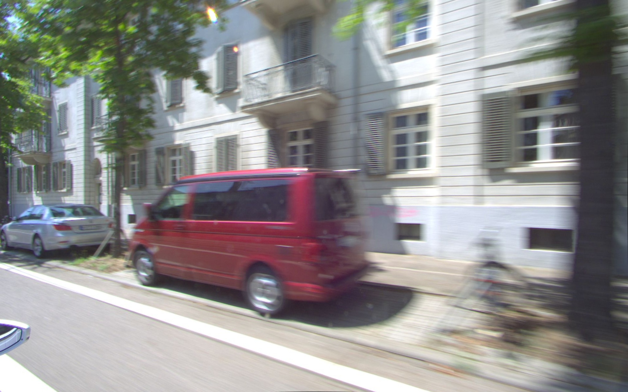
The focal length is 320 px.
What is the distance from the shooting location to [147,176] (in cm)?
1514

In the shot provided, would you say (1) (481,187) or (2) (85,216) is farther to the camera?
(2) (85,216)

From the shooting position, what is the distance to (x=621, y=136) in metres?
3.09

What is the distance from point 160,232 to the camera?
5695 millimetres

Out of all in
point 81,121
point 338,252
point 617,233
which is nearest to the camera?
point 617,233

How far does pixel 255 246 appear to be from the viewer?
4426 mm

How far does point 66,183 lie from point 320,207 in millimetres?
22241

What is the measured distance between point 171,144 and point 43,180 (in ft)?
45.7

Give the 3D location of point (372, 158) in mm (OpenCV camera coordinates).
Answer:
(1644, -1184, 9037)

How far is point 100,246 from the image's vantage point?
406 inches

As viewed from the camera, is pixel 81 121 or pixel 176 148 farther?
pixel 81 121

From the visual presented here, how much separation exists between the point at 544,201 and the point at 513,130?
5.32ft

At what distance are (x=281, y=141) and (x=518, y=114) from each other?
22.3ft

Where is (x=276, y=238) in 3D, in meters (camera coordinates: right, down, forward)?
(-0.50, 0.47, 4.20)

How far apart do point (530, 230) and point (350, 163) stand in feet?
15.6

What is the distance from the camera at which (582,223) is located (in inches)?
128

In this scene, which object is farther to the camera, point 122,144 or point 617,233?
point 122,144

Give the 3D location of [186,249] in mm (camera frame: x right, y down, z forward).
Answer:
(-2088, 747, 5230)

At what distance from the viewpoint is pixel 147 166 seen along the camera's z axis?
596 inches

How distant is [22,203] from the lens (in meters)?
22.9

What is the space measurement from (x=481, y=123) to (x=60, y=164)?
2307cm

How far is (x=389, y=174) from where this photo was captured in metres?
8.95

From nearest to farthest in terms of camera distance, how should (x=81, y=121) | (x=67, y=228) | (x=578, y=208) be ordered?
(x=578, y=208) → (x=67, y=228) → (x=81, y=121)
